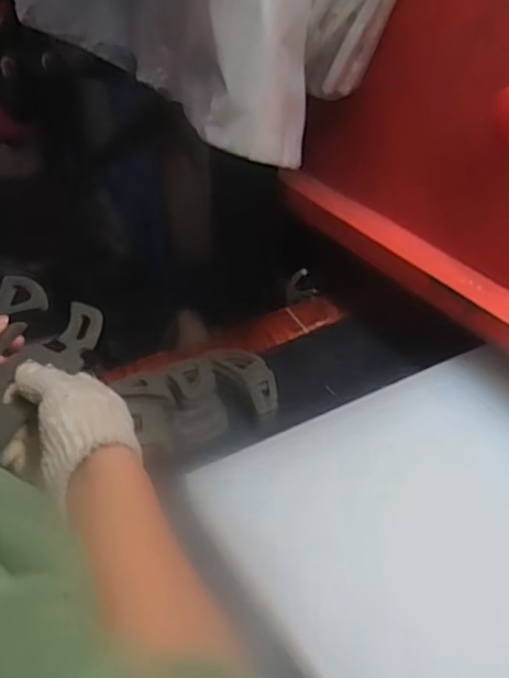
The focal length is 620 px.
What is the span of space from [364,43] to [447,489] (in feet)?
1.345

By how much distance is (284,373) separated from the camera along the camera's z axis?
0.695 metres

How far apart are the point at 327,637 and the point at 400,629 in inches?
2.58

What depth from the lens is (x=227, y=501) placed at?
21.86 inches

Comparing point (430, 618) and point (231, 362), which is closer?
point (430, 618)

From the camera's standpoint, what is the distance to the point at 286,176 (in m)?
0.787

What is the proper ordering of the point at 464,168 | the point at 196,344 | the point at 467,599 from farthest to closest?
the point at 196,344, the point at 464,168, the point at 467,599

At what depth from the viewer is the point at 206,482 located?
55.4 centimetres

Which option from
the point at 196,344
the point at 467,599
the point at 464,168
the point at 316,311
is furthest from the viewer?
the point at 196,344

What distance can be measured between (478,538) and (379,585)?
0.096m

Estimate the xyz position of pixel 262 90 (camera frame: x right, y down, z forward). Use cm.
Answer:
(0.6, -19.7, 53.8)

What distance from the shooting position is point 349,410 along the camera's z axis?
1.895 feet

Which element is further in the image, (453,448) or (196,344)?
(196,344)

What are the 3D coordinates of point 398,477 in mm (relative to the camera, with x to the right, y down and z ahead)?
(132, 129, 561)

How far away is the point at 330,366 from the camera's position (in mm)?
697

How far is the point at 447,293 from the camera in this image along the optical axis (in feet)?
2.004

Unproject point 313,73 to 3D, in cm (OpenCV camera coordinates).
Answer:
(5.7, -25.2, 64.5)

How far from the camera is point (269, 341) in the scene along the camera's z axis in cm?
73.5

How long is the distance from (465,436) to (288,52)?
0.362m

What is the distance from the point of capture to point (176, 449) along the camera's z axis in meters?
0.561

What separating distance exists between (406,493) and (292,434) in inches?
4.58

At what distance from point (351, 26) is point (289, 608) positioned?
0.520m

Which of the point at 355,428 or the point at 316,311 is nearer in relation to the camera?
the point at 355,428
